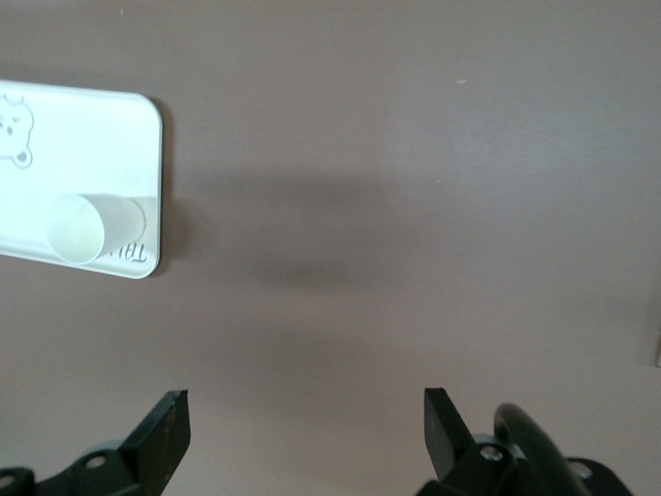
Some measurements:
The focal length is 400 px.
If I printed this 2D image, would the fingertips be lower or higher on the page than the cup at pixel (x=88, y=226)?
Lower
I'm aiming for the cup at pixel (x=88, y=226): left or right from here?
Left
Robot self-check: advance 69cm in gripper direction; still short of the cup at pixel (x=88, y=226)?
No
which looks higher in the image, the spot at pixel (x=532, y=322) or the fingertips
The spot at pixel (x=532, y=322)
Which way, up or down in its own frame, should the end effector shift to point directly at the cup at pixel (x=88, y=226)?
Up
